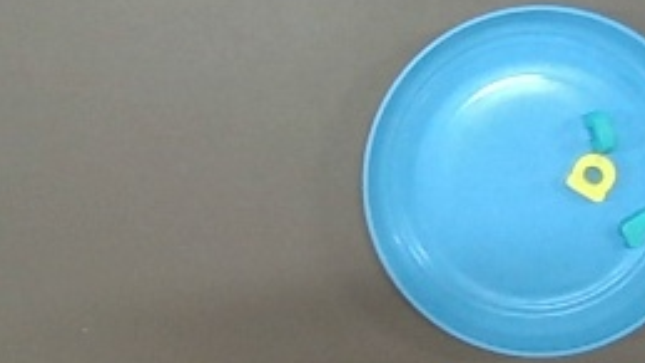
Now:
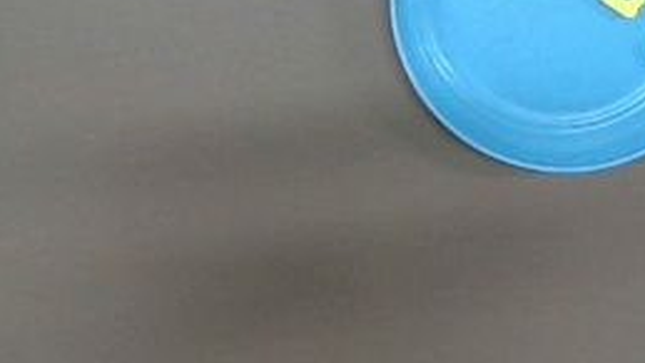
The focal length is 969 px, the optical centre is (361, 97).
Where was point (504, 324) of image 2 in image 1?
out of view
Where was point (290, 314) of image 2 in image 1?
out of view
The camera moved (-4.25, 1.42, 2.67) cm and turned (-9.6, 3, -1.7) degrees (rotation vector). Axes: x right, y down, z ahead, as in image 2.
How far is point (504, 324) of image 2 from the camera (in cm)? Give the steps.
Match in image 1: out of view, so can't triangulate
Depth by eye ≈ 57.5 cm
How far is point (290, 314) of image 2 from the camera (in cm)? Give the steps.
Match in image 1: out of view, so can't triangulate
Depth by eye ≈ 57.0 cm
